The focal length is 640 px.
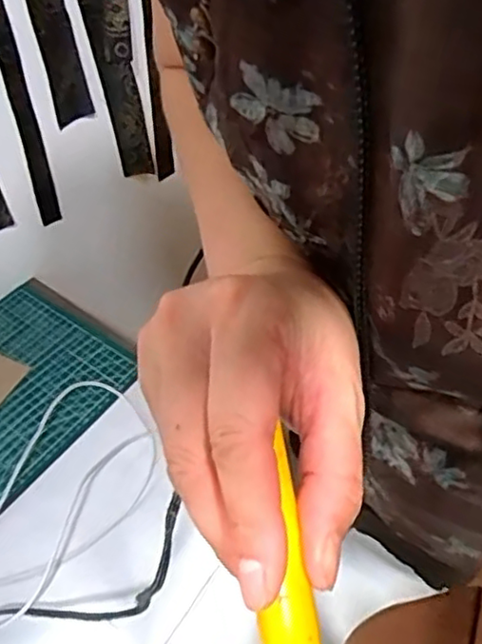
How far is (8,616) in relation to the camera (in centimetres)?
54.4

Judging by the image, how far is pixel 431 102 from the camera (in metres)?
0.168

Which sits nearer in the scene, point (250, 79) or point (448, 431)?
point (250, 79)

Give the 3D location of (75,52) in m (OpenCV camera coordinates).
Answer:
(-0.192, -0.312, 0.707)

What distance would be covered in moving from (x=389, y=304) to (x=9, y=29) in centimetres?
58.3

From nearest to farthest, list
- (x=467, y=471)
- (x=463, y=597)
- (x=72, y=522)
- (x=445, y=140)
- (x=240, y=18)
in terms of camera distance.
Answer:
(x=445, y=140) → (x=240, y=18) → (x=463, y=597) → (x=467, y=471) → (x=72, y=522)

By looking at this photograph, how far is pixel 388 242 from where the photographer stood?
213 millimetres

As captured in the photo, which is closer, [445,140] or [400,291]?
[445,140]

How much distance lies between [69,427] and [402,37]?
57.4cm

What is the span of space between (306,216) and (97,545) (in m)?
0.448

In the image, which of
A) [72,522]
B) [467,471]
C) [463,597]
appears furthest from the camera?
[72,522]

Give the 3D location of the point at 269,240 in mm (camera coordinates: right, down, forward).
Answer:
(13, -37, 285)

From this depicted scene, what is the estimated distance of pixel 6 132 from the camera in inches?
27.47

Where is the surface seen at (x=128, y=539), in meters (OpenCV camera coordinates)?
(-0.099, 0.188, 0.594)

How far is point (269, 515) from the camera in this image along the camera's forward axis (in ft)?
0.619

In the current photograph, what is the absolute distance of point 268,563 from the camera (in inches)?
7.41

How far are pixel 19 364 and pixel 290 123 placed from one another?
1.889 ft

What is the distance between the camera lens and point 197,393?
20.6 centimetres

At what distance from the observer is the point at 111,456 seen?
0.644 metres

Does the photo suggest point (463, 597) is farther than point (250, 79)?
Yes

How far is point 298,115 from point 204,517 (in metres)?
0.136

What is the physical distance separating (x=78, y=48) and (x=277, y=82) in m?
0.582

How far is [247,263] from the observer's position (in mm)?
285
